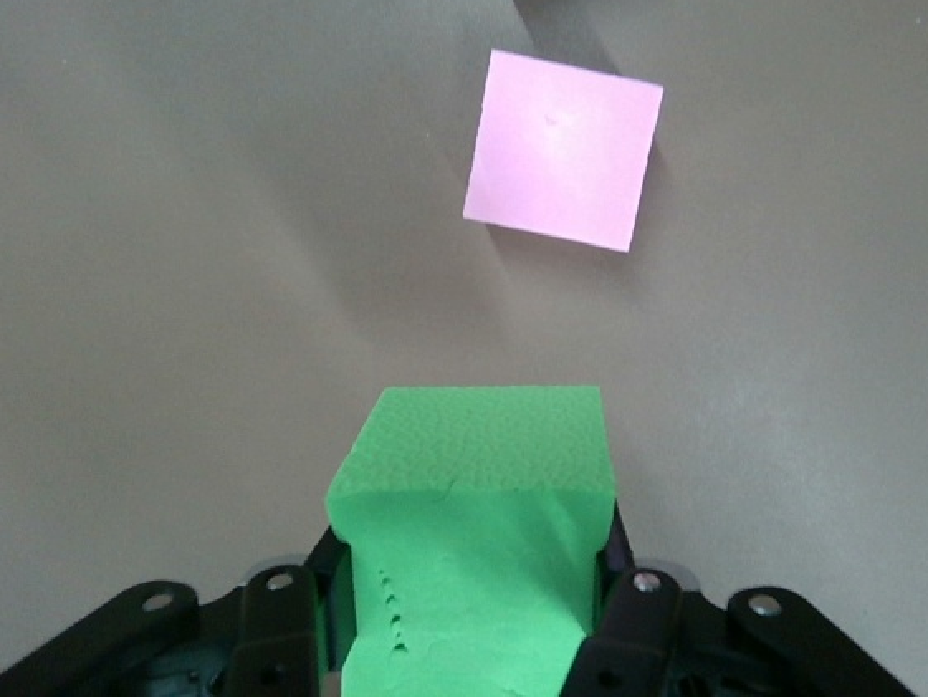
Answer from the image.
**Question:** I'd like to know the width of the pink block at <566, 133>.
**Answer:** The pink block at <566, 133>: about 6.1 centimetres.

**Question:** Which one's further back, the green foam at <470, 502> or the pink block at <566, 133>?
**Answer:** The pink block is further.

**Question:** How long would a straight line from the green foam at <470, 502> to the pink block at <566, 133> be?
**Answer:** The distance is about 14.7 centimetres.

